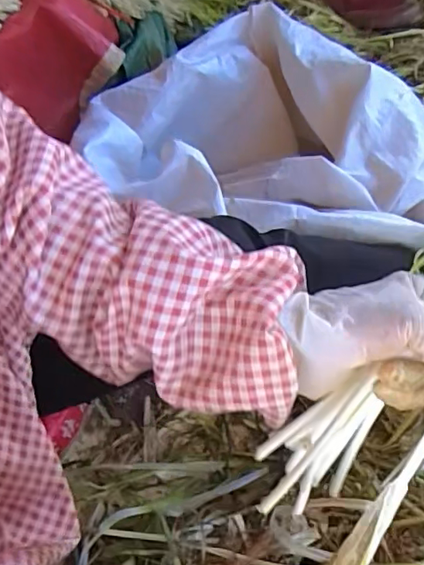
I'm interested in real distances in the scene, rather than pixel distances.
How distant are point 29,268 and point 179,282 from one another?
0.277 ft

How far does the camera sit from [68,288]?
311 millimetres

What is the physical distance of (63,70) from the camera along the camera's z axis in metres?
0.72

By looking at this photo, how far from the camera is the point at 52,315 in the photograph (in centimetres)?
31.6

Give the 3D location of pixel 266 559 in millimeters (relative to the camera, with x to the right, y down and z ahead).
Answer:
(45, 224, 440)

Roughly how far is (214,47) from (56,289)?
546mm

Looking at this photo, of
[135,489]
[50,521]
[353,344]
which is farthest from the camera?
[135,489]

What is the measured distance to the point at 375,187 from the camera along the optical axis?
62.1cm

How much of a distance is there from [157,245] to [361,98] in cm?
42.4

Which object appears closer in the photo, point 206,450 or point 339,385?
point 339,385

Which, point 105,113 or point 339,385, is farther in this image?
point 105,113

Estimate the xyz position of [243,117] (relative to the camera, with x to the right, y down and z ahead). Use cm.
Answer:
(4.5, -22.2, 75.3)

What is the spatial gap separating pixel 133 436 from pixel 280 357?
1.329 feet

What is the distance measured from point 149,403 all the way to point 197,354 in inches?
13.51

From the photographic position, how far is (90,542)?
566 mm

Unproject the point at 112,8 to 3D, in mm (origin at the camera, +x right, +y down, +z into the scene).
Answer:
(-141, -396, 828)

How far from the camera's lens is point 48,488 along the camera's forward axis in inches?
17.10

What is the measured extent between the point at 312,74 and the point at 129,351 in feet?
1.72

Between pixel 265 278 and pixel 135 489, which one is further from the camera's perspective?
pixel 135 489

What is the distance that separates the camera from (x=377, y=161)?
2.032 ft

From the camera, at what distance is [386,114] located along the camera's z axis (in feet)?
2.08

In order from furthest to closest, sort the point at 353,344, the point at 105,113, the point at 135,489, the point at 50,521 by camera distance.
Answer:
1. the point at 105,113
2. the point at 135,489
3. the point at 50,521
4. the point at 353,344

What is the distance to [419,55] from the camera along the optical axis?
0.86 meters
